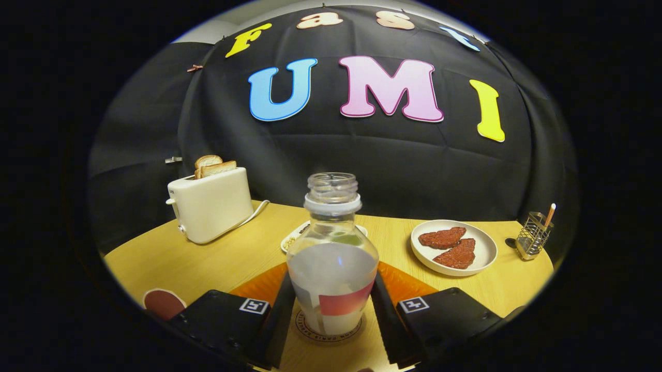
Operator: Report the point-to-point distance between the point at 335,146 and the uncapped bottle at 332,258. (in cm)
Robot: 47.6
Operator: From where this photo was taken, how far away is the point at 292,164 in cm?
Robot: 57.1
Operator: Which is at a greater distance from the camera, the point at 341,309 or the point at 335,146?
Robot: point at 335,146
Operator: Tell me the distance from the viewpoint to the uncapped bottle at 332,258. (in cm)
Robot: 8.9
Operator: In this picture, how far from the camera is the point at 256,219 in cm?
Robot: 43.3
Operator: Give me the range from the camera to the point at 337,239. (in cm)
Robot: 9.5
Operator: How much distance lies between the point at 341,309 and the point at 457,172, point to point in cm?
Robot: 55.3
